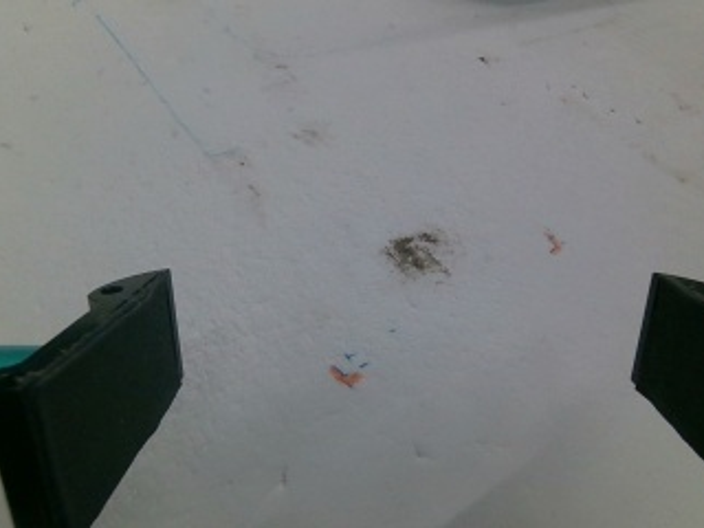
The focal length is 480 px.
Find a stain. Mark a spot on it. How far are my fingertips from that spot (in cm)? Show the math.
Where the fingertips would meet: at (402, 291), depth ~ 11.2 cm
Stain: at (412, 249), depth ~ 16.7 cm
Forward = object depth - fingertip depth = 16.7 - 11.2 = 5.5 cm
Right of the fingertips ~ 0.9 cm
Down from the fingertips ~ -1.1 cm
Total distance = sqrt(forward**2 + right**2 + down**2) = sqrt(5.5**2 + 0.9**2 + (-1.1)**2) = 5.7 cm
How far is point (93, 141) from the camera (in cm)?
18.0
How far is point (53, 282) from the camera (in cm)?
13.9
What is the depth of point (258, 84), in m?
0.221
